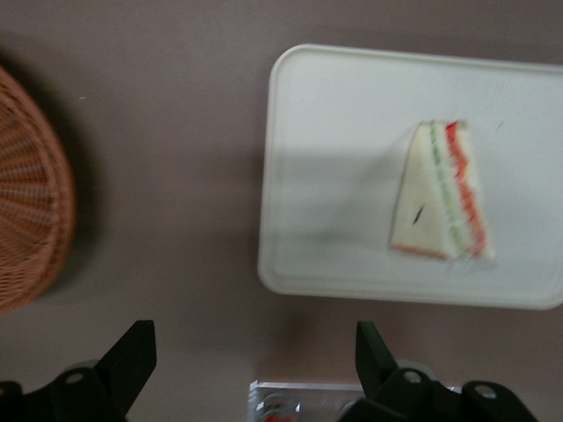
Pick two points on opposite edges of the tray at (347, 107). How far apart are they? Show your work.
Physical size ≈ 27.4 cm
Edge pixels: (409, 301), (424, 54)
Apparent size = √((424 - 409)² + (301 - 54)²) = 247 px
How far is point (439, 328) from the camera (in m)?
0.430
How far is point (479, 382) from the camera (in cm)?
10.0
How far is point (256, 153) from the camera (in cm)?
35.6
